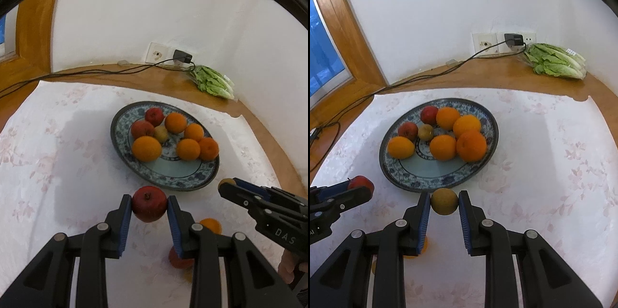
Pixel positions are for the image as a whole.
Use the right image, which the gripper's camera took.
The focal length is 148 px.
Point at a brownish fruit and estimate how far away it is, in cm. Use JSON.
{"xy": [444, 201], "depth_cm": 11.5}
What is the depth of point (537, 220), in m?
0.12
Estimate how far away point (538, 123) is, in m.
0.20
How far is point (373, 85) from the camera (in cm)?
43.3
